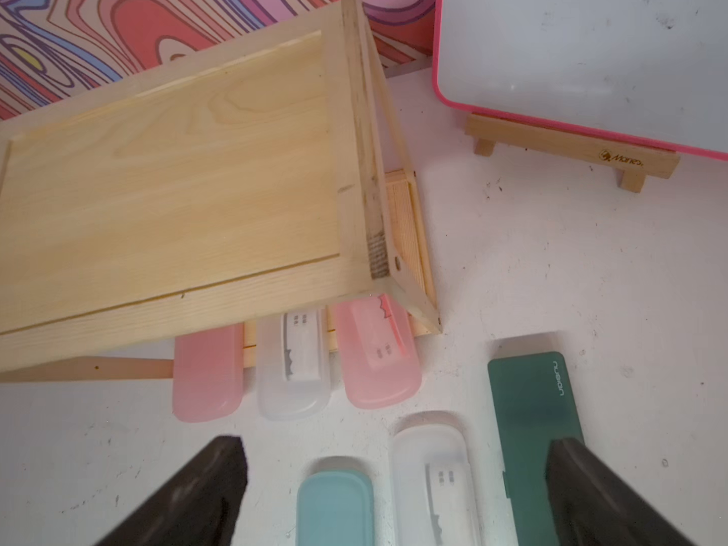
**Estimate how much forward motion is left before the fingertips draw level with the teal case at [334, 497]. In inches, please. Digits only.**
5.3

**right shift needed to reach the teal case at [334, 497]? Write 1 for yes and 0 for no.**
0

